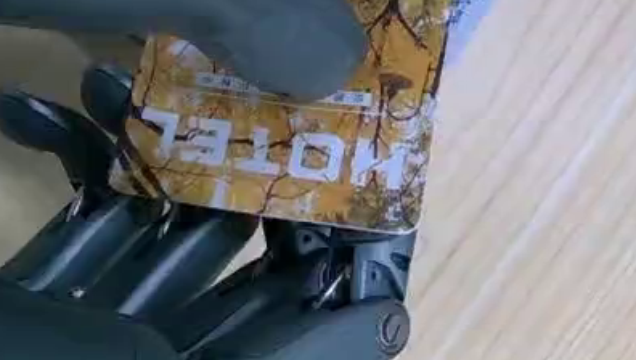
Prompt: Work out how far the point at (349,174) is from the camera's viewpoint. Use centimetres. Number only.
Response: 11.8

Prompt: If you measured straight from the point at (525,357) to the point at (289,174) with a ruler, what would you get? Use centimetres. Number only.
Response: 13.4

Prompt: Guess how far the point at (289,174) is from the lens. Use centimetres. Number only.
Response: 11.9

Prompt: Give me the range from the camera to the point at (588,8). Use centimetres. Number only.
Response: 20.8

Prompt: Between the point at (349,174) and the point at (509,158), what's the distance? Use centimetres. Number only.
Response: 10.4

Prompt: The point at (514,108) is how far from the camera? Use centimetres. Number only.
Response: 20.6

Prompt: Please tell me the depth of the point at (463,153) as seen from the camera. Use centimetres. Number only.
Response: 20.3

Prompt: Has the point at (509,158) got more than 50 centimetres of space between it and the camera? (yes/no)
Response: no

